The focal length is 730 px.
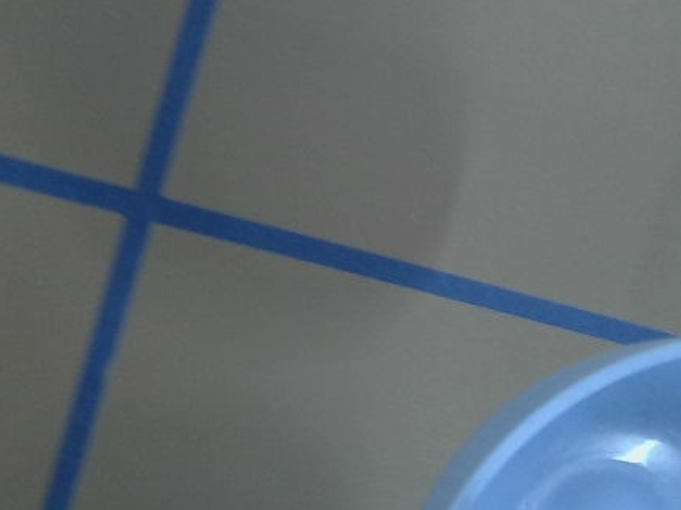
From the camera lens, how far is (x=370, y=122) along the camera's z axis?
27.5cm

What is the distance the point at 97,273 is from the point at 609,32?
0.216m

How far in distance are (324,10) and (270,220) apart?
0.079 metres

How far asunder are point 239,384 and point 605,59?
19.1 cm

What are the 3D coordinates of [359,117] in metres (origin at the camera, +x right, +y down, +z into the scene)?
(0.007, -0.051, 0.274)

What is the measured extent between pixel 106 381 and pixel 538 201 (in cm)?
18.0

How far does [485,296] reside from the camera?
0.294 m

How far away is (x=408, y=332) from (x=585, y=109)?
4.43 inches

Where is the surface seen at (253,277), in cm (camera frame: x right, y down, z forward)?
(-3.3, 0.8, 27.5)

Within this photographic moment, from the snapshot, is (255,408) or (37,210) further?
(255,408)

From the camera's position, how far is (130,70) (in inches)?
10.08

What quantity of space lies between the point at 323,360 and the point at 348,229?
52 mm

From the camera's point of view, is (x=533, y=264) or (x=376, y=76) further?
(x=533, y=264)

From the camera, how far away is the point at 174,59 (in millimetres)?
259

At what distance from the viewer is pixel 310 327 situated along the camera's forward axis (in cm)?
28.2

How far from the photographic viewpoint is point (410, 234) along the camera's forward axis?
0.933 feet

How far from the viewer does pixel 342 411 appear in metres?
0.289

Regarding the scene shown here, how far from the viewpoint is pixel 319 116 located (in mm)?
271

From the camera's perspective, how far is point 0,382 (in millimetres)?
263

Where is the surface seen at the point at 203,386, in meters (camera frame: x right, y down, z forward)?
(-0.052, 0.050, 0.277)
